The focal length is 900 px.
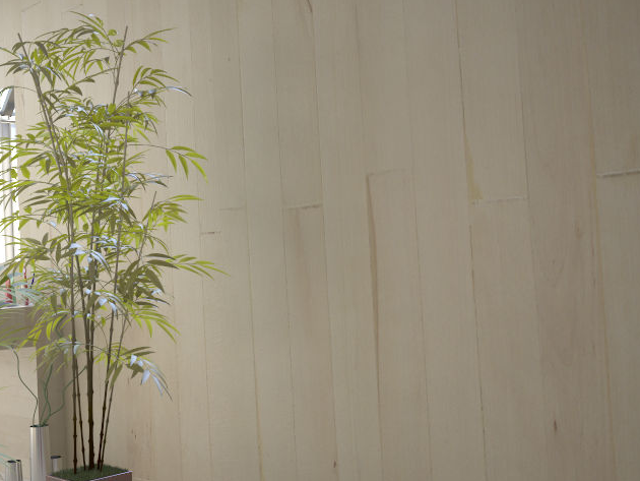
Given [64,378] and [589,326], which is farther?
[64,378]

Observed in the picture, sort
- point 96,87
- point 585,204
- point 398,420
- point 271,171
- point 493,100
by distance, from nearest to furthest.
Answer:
point 585,204 → point 493,100 → point 398,420 → point 271,171 → point 96,87

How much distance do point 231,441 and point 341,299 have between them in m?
0.76

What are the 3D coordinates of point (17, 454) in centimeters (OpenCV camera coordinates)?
(-137, 97, 404)

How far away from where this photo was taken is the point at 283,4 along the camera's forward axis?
300 centimetres

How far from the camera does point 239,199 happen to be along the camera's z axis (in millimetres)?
3170

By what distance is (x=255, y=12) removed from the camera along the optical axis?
309cm

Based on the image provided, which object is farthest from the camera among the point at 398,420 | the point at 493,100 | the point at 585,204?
the point at 398,420

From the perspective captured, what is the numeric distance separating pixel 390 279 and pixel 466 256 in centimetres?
28

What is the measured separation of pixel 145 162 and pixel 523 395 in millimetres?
1820

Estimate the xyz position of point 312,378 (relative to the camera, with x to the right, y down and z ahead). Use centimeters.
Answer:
(-3, 45, 294)

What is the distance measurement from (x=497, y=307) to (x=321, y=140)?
2.66 ft

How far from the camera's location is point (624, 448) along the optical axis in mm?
2232

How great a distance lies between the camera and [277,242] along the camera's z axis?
304 cm

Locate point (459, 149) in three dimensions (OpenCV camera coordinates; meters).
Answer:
(0.39, -0.25, 2.53)

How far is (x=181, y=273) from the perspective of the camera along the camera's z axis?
11.2ft

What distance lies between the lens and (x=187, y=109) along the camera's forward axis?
336 centimetres

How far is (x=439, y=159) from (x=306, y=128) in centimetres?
54

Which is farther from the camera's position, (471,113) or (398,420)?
(398,420)

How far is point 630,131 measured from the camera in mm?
2202

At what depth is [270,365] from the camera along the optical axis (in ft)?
10.1

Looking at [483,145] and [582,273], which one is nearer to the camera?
[582,273]

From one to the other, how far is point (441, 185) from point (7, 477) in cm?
230
